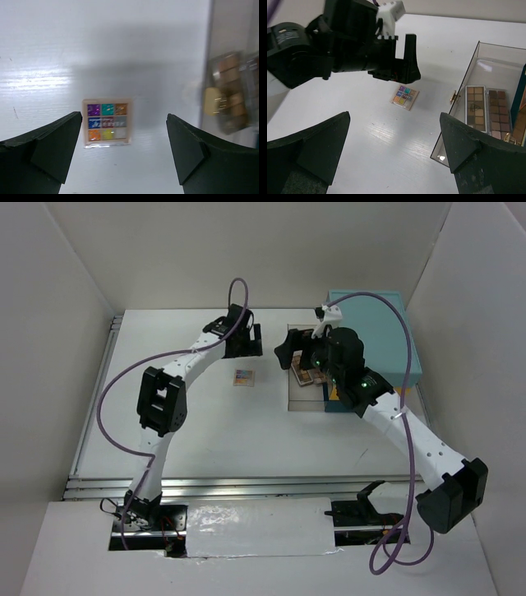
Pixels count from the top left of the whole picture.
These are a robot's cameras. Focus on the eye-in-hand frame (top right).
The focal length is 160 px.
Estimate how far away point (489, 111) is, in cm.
39.0
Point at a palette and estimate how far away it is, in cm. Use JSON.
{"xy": [405, 97], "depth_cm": 49.1}
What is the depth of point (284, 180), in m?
0.069
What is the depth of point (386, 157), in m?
0.437
